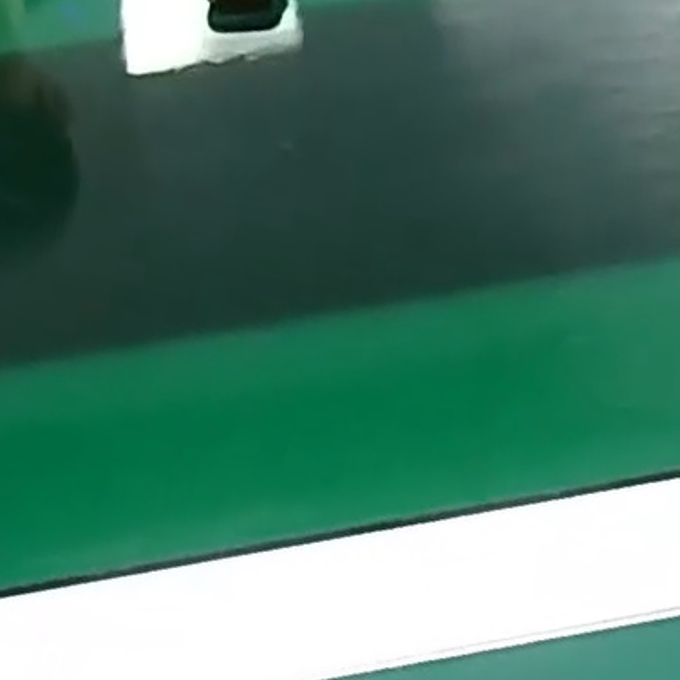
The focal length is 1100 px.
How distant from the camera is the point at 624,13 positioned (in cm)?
49.1

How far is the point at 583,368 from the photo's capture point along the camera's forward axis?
1.205 feet

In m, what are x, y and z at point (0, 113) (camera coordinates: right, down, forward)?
(-0.295, -0.198, 0.970)

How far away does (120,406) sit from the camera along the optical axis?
0.366 meters

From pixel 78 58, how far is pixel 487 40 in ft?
2.007

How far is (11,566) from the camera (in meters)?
0.337

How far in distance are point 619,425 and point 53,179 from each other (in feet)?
2.565

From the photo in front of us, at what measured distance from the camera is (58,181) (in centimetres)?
103.1

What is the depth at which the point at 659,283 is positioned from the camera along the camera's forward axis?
1.278 ft

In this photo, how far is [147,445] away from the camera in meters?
0.355

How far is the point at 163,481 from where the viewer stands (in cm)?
34.6

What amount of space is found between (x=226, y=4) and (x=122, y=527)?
0.988 feet

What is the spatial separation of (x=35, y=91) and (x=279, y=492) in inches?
29.61

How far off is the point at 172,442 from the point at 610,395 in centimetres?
14.3

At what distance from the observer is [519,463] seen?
0.346 meters

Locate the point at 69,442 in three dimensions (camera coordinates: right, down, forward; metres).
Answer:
(-0.088, 0.033, 0.360)

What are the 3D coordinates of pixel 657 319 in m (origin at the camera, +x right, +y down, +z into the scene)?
(0.109, -0.007, 0.377)
